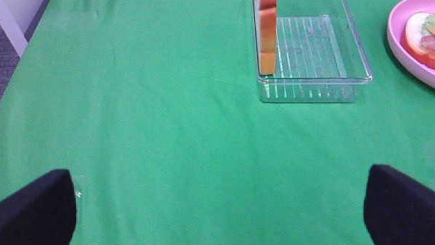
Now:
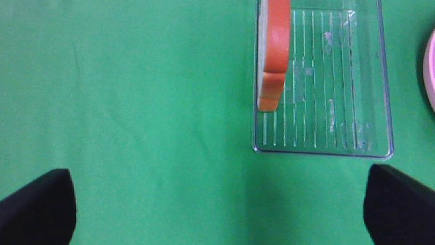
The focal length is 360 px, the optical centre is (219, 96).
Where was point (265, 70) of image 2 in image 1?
[260, 8]
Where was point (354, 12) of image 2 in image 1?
[327, 16]
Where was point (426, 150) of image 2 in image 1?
[405, 96]
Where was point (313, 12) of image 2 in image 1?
[295, 17]
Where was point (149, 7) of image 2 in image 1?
[171, 20]
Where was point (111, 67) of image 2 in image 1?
[141, 55]
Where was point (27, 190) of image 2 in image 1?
on the gripper
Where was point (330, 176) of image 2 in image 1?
[326, 117]
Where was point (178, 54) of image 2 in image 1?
[193, 45]
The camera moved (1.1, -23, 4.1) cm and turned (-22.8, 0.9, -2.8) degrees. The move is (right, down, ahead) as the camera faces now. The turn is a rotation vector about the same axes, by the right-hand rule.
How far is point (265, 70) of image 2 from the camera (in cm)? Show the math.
In image 1: (260, 8)
Lens distortion: small
Corrected for the turn = (260, 8) rotated by (22.8, -0.9, 2.8) degrees = (271, -168)
Disparity in y = -168 - 70 = -238 px
Pixels from centre = -168 - 96 = -264 px
Depth = (focal length * move down - pixels from centre * move ahead) / disparity = (360 * (-23) - (-264) * 4.1) / (-238) = (-8280 - (-1082.4)) / (-238) = -7197.6 / (-238) = 30.2 cm
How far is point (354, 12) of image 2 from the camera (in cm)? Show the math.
In image 1: (327, 16)
Lens distortion: small
Corrected for the turn = (327, 16) rotated by (22.8, -0.9, 2.8) degrees = (349, -151)
Disparity in y = -151 - 12 = -163 px
Pixels from centre = -151 - 96 = -247 px
Depth = (focal length * move down - pixels from centre * move ahead) / disparity = (360 * (-23) - (-247) * 4.1) / (-163) = (-8280 - (-1012.7)) / (-163) = -7267.3 / (-163) = 44.6 cm
